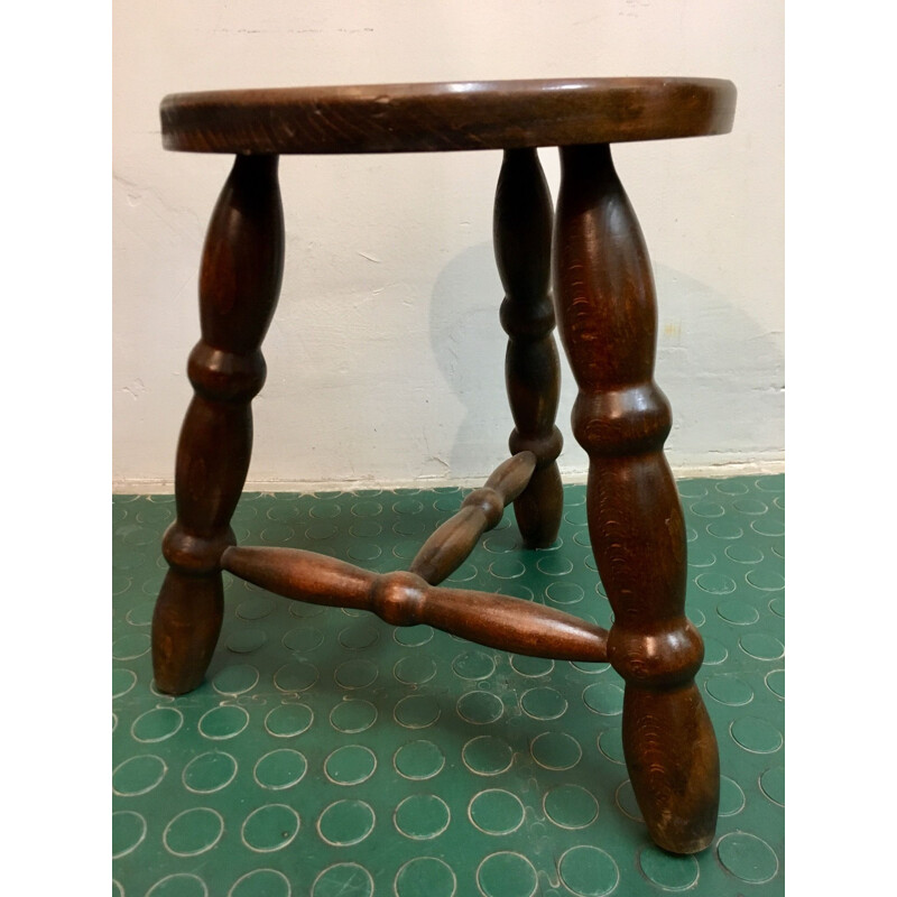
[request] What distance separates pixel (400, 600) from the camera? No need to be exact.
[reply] About 650 mm.
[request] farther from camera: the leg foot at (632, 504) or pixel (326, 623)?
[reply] Pixel (326, 623).
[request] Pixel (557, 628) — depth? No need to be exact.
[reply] About 606 mm.
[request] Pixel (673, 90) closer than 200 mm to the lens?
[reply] No.
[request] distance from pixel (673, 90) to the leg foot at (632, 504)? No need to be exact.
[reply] About 186 mm.
